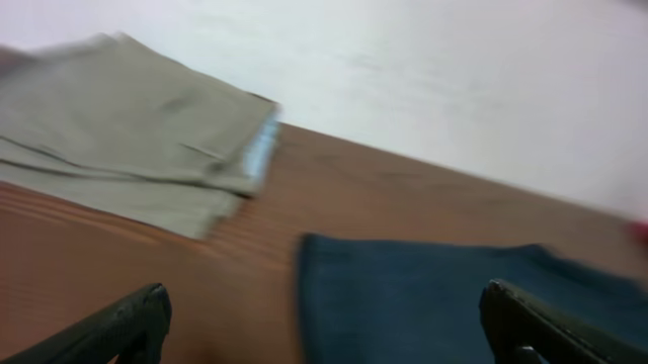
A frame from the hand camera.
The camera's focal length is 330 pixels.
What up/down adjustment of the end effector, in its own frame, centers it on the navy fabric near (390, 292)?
down: 6.5 inches
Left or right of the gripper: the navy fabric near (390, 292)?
right
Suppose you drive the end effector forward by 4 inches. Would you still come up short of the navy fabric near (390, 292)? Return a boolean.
true
